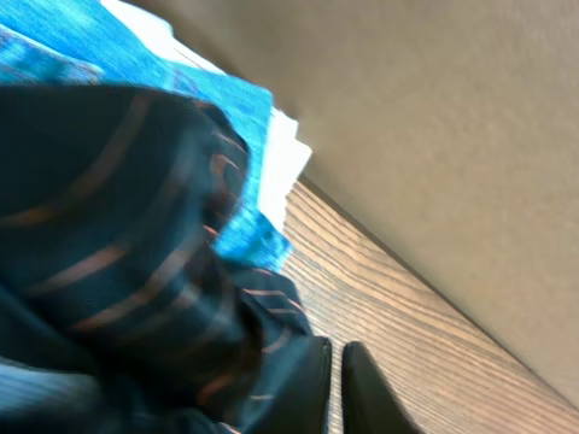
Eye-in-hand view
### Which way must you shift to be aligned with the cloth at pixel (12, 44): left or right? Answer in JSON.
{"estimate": "left"}

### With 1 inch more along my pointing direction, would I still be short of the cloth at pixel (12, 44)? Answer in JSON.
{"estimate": true}

